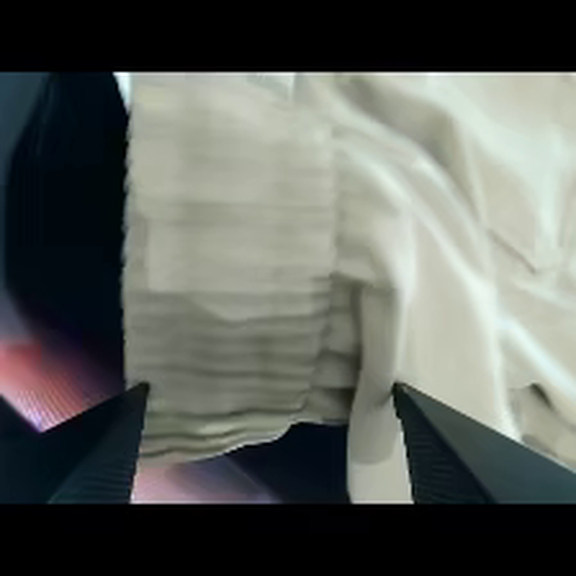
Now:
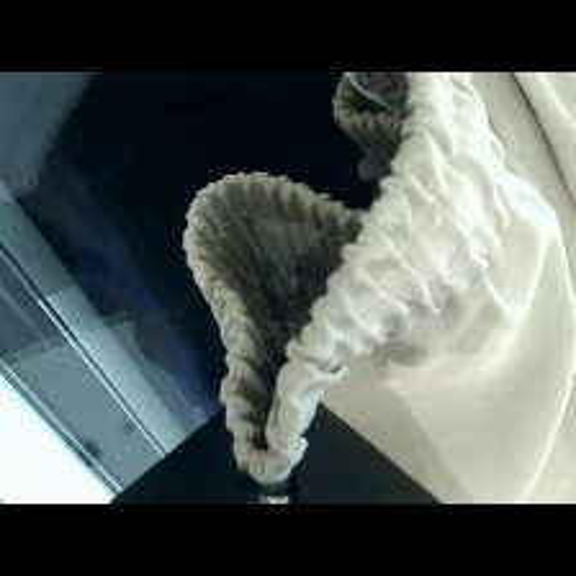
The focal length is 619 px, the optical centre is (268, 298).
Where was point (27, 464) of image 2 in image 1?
out of view
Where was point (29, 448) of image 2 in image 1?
out of view
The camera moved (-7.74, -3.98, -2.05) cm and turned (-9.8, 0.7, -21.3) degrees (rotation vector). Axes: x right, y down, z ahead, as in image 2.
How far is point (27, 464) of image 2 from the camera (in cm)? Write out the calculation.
Same point in image 1: out of view, so can't triangulate
Depth: about 19.0 cm
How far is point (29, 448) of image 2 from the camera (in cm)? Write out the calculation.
Same point in image 1: out of view, so can't triangulate
Depth: about 18.8 cm
